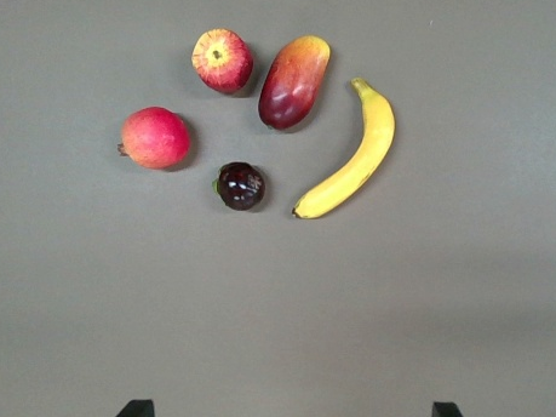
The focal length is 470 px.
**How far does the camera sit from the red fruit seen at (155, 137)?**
about 55.8 centimeters

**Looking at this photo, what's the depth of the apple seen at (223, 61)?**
about 55.0 centimeters

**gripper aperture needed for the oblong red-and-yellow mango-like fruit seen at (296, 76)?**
about 6.2 centimeters

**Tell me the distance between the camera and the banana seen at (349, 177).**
about 58.2 centimeters

